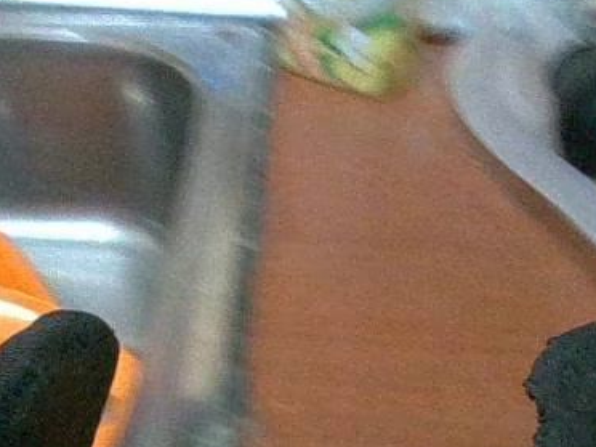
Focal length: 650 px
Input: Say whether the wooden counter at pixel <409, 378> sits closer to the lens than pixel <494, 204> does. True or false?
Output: True.
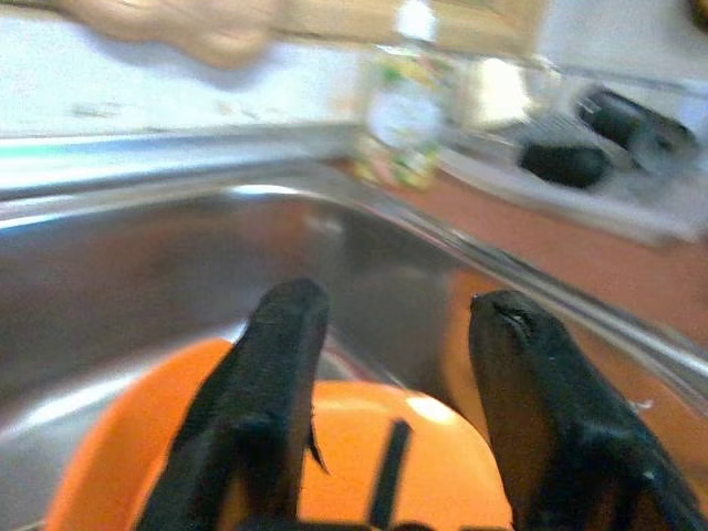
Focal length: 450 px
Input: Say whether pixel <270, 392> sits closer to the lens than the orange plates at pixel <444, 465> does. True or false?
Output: True.
